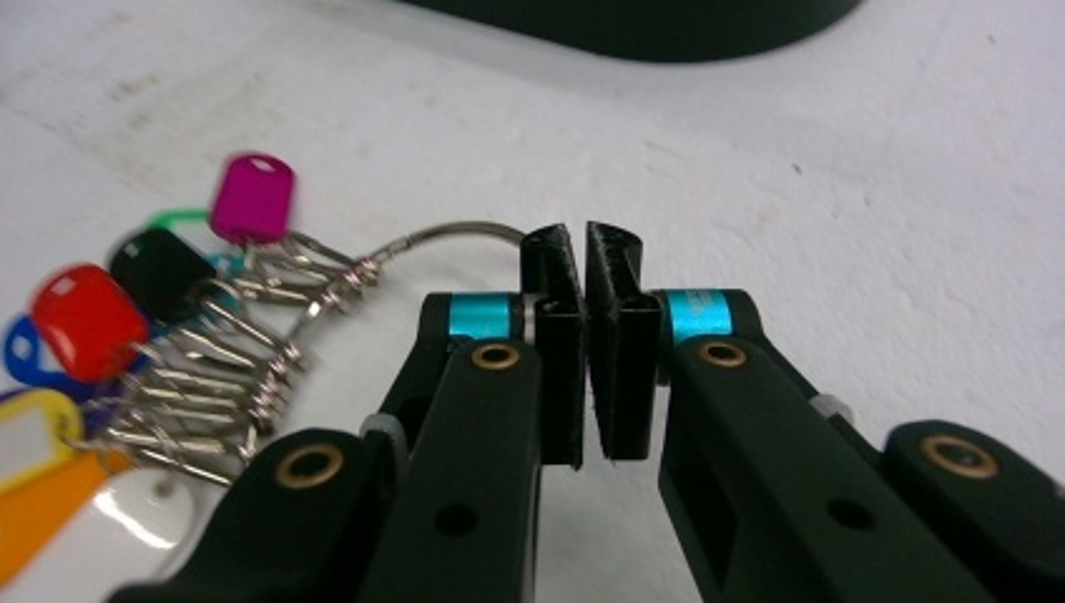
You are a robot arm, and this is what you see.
<question>How wide is the pink tag @ x=249, y=214, so I know how far to open the claw? Tell me briefly.</question>
<answer>Probably around 23 millimetres.</answer>
